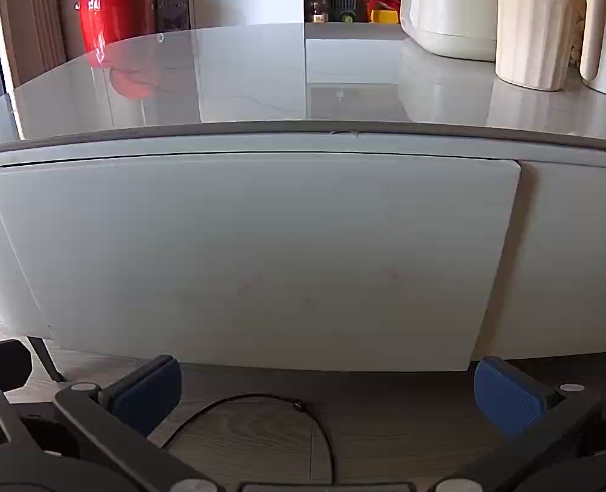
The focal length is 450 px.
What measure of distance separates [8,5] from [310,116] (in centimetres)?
155.0

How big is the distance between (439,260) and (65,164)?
1.051 feet

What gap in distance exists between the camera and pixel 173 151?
32.1 cm

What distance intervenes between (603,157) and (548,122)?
54 millimetres

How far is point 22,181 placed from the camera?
34.4cm

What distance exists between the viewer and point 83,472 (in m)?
0.056

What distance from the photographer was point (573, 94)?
1.287ft

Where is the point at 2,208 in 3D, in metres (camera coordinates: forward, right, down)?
(0.365, -0.293, -0.037)

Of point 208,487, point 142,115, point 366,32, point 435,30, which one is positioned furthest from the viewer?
point 366,32

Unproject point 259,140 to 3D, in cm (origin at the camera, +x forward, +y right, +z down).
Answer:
(31.2, -3.1, -7.5)

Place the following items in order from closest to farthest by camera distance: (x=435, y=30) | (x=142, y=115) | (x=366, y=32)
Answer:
1. (x=142, y=115)
2. (x=435, y=30)
3. (x=366, y=32)

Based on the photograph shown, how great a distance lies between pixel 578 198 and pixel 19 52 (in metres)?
1.703

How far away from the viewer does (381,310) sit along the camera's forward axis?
1.285 feet

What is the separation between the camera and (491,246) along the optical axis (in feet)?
1.128

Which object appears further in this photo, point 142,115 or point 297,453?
point 297,453

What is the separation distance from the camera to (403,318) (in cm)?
39.5

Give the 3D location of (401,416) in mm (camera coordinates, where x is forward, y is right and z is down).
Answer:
(572, 132, 234)

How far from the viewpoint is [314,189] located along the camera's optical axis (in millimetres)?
329

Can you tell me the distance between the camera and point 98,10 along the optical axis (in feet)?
4.009

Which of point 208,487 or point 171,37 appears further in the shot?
point 171,37

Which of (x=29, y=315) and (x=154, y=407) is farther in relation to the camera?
(x=29, y=315)

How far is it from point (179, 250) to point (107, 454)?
0.318 meters

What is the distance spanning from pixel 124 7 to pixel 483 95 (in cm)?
133.2
